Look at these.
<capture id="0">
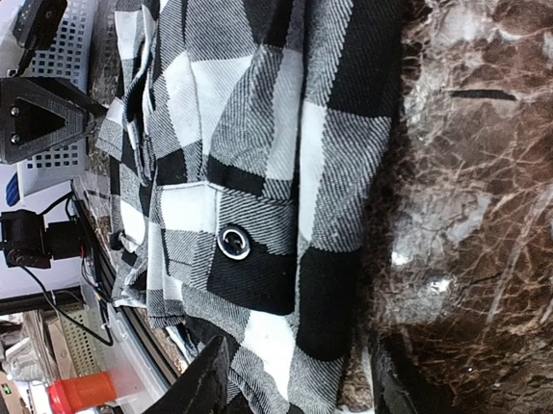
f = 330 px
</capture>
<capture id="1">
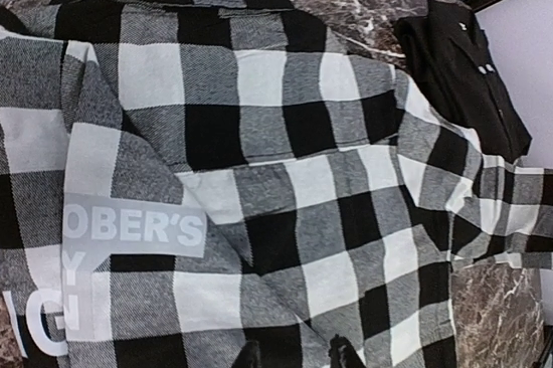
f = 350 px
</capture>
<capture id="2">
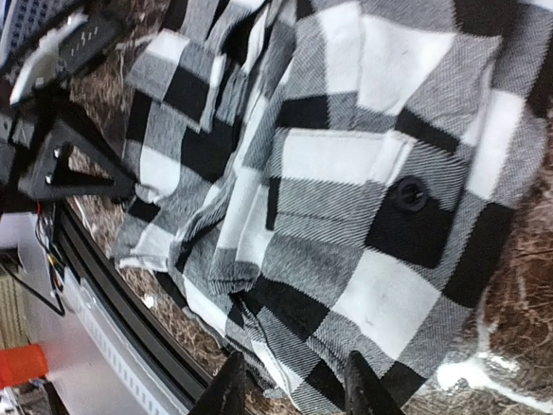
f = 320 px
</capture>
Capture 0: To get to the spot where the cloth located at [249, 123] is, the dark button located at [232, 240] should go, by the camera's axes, 1cm to the right, 3cm up and 1cm back.
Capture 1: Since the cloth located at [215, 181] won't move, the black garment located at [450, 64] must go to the left in the image to meet it.
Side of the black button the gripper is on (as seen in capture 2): left
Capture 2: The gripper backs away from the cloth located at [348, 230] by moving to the left.
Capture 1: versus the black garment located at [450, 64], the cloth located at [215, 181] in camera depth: closer
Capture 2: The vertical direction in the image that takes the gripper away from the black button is down.
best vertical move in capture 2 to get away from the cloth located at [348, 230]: down
